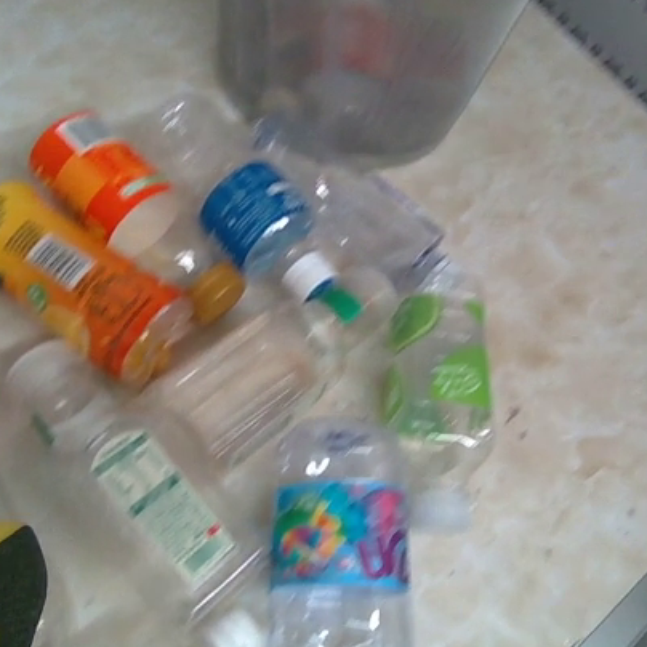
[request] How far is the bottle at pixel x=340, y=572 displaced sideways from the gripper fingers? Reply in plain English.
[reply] 0.6 centimetres to the left to line up with the bottle at pixel x=340, y=572.
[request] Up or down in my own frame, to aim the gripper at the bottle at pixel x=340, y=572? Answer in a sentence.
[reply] To aim directly at the bottle at pixel x=340, y=572, the end effector must shift, in its own frame, down.
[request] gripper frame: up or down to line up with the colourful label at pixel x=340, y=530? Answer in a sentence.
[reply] In gripper coordinates, pointing straight at the colourful label at pixel x=340, y=530 requires the gripper to move down.
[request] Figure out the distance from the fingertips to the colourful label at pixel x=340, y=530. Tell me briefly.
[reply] Close to 20.6 centimetres.
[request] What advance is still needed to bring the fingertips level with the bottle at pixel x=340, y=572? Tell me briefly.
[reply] About 13.7 centimetres along the axis.
